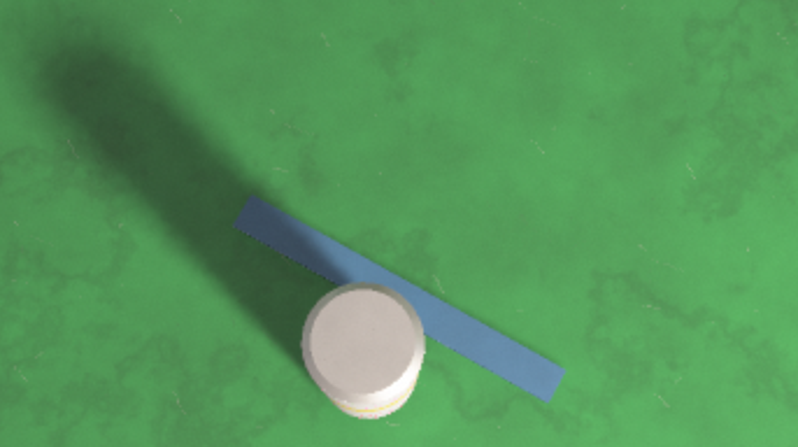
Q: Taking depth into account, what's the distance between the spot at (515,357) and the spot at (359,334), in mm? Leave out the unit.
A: 154
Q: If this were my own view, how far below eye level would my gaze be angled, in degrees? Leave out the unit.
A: 77
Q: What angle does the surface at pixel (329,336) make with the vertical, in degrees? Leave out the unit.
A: 90
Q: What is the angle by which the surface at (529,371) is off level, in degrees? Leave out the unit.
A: 0
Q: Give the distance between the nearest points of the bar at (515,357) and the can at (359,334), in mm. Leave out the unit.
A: 6
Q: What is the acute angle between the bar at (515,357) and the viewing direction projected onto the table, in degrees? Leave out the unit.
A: 63
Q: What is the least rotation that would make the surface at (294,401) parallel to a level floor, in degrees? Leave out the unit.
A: 0
